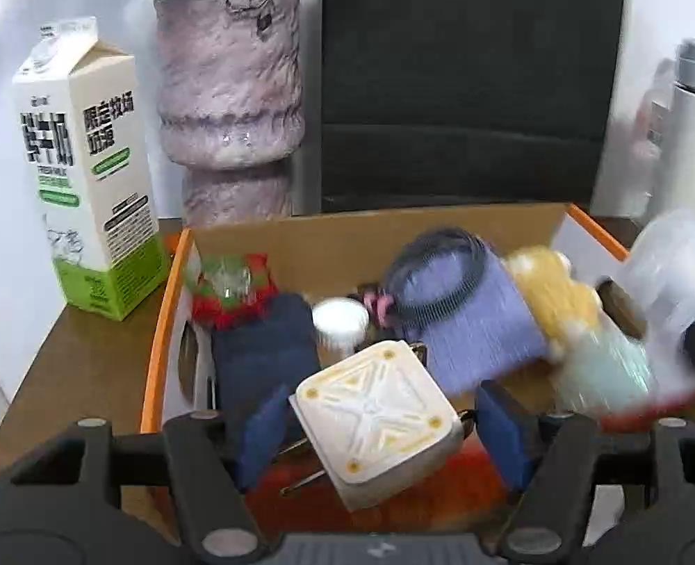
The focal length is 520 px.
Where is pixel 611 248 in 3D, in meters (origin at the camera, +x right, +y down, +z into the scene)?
(0.204, -0.025, 0.365)

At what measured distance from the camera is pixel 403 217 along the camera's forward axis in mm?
404

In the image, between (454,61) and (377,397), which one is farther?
(454,61)

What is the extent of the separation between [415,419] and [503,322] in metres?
0.209

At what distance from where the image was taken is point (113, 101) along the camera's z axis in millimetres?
331

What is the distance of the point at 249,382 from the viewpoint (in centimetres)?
29.9

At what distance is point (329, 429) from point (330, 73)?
0.325 metres

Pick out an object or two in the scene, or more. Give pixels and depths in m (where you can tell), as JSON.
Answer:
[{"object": "black cable", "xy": [433, 308]}, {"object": "orange cardboard box", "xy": [161, 354], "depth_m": 0.265}, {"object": "cream square plug adapter", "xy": [377, 424], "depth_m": 0.134}, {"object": "navy pouch", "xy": [265, 354], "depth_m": 0.315}, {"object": "milk carton", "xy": [92, 167], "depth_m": 0.329}, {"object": "yellow plush", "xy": [550, 285], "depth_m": 0.347}]

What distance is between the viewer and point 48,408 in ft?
1.029

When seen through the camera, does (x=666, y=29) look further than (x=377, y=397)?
Yes

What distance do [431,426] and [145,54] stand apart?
498 millimetres

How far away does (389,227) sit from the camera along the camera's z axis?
1.333 feet

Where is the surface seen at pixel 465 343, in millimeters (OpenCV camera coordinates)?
(75, 40, 326)

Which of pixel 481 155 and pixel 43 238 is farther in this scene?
pixel 43 238

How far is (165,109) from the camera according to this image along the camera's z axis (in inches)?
15.74

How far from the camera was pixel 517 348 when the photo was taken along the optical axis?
306mm

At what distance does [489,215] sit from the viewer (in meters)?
0.417

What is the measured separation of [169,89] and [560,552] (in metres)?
0.421
